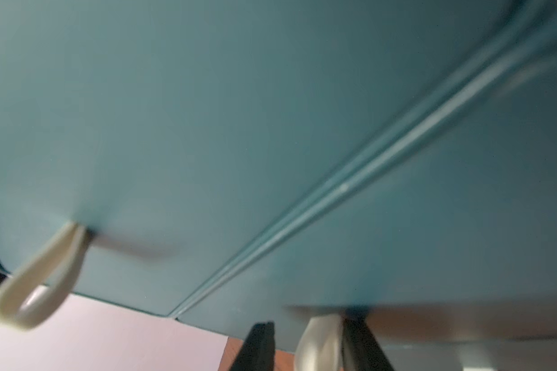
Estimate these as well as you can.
How wide should I open the fingers to get around the lowest white tab handle at <33, 273>? -> approximately 0.011 m
What's the range from the camera to the lowest white tab handle at <33, 273>? -> approximately 0.057 m
